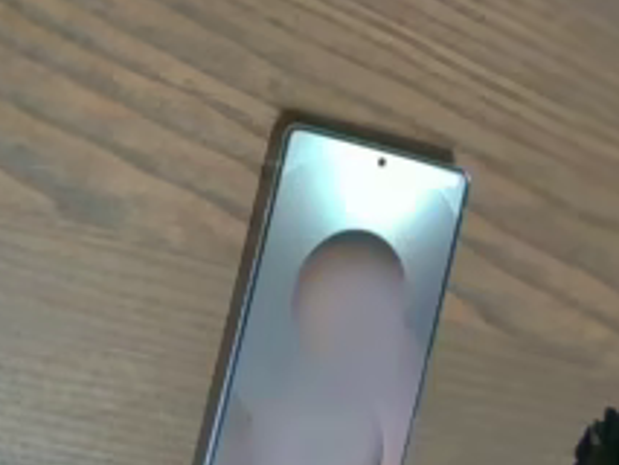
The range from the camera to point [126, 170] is 0.278m.
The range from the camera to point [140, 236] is 0.284m.
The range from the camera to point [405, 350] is 0.341m.
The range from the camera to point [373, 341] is 0.333m.
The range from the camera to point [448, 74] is 0.345m.
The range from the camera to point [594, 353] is 0.409m.
